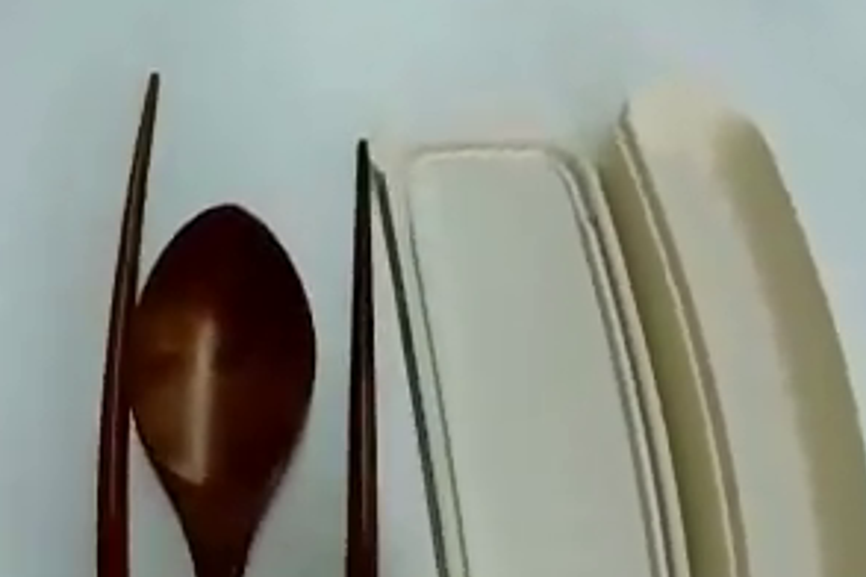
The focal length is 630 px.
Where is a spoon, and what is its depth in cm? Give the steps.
Location: (219, 348)
Endpoints: (142, 437), (298, 437)
Apparent size = 298 - 142 = 156 px
Actual size: about 3.2 cm
Depth = focal length * actual size / apparent size = 630 * 3.2 / 156 = 12.9 cm
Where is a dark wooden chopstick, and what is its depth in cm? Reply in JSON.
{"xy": [116, 410], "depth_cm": 13.3}
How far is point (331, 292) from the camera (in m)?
0.15
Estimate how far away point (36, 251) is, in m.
0.14
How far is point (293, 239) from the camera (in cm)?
15.0
